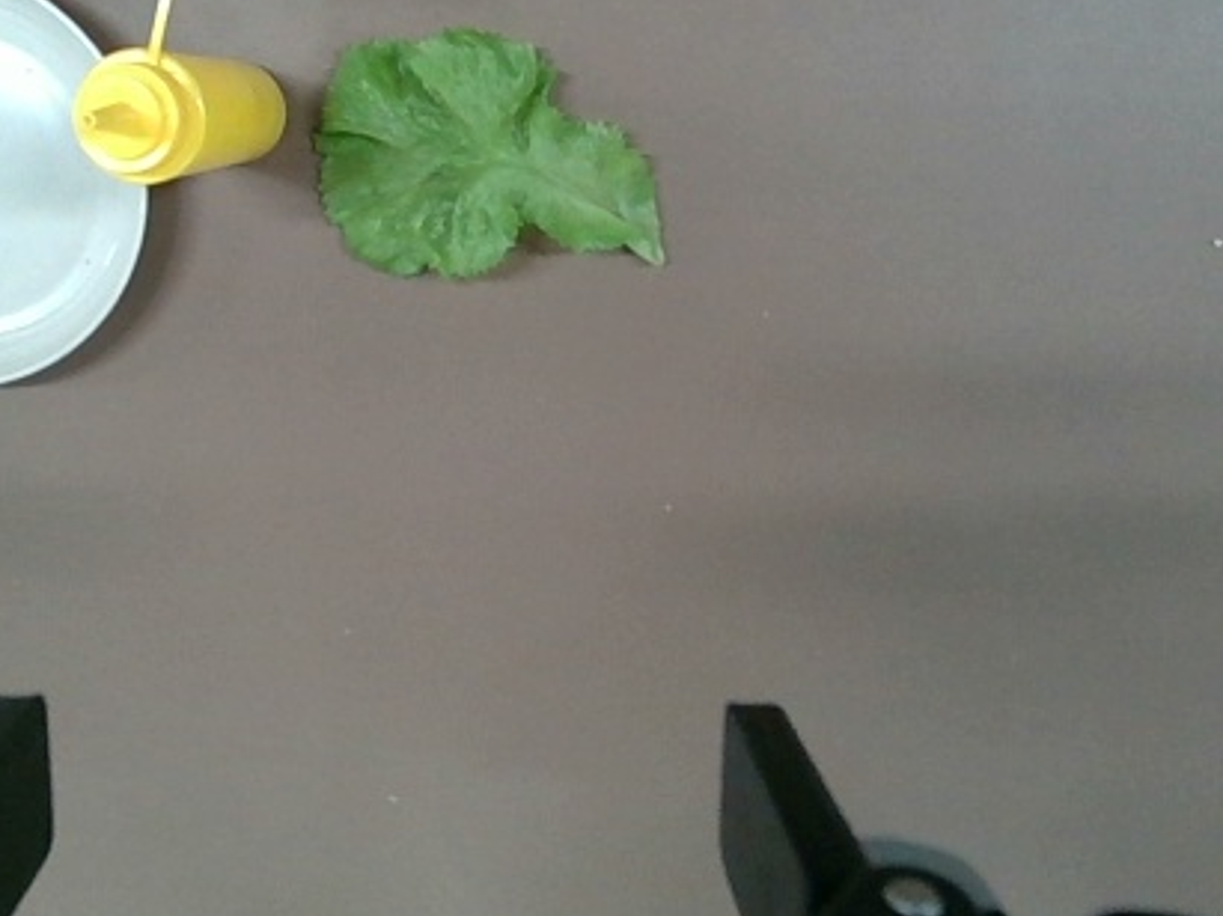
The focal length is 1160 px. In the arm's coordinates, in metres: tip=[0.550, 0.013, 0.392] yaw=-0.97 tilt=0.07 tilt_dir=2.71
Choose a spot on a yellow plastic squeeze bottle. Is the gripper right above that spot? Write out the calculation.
Yellow plastic squeeze bottle: at (162, 114)
Where the gripper would land: (487, 314)
Gap right in the picture: about -0.104 m
Gap up in the picture: about 0.093 m
Picture right, in the arm's axes = (cos(yaw), sin(yaw)) = (cos(-0.97), sin(-0.97)) = (0.565, -0.825)
Picture up, in the arm's axes = (-sin(yaw), cos(yaw)) = (0.825, 0.565)
Move = gap right * picture right + gap up * picture up = -0.104 * (0.565, -0.825) + 0.093 * (0.825, 0.565) = (0.018, 0.138) m
Goal = tip + move = (0.550, 0.013) + (0.018, 0.138) = (0.568, 0.151) m
Length of the move = sqrt(0.018^2 + 0.138^2) = 0.139 m
Lined up (within 0.02 m)? 0.139 >= 0.02, so no
